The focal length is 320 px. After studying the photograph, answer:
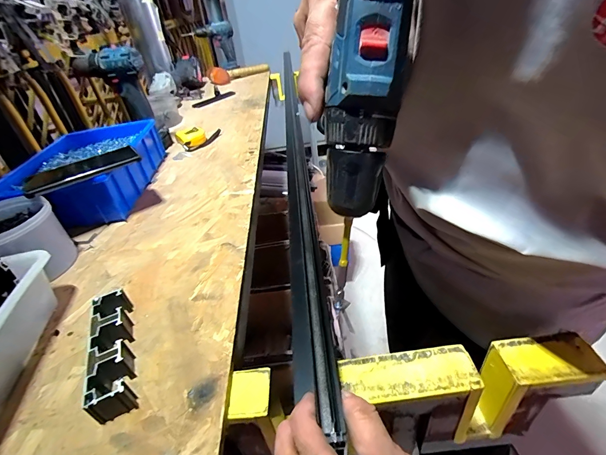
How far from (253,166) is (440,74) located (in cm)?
47.4

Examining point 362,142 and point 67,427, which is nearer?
point 362,142

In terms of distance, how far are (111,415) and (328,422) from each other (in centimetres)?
19.4

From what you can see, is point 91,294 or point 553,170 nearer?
point 553,170

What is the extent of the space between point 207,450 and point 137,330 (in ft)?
0.534

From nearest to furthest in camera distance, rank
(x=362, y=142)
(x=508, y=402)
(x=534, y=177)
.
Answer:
(x=362, y=142), (x=534, y=177), (x=508, y=402)

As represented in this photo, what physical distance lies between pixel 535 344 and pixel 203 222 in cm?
45.0

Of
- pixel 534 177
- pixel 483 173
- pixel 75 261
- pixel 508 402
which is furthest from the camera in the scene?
pixel 75 261

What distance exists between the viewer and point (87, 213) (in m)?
0.532

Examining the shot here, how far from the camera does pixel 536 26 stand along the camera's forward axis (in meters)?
0.176

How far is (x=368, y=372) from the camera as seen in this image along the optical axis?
0.985 ft

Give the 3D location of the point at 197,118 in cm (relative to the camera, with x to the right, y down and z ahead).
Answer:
(-32.7, -33.8, 100.8)

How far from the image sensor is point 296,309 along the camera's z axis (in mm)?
319

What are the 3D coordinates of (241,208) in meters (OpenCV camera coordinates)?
(-0.103, -0.032, 0.541)

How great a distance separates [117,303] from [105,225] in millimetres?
242

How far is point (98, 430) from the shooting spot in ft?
0.900

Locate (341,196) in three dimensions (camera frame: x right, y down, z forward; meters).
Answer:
(0.026, -0.021, 0.222)

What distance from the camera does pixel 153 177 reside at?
679 millimetres

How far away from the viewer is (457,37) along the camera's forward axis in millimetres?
218

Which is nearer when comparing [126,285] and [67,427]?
[67,427]

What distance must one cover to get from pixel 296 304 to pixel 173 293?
0.171m

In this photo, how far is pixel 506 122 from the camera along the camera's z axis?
0.228 m

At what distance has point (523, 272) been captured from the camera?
299 mm
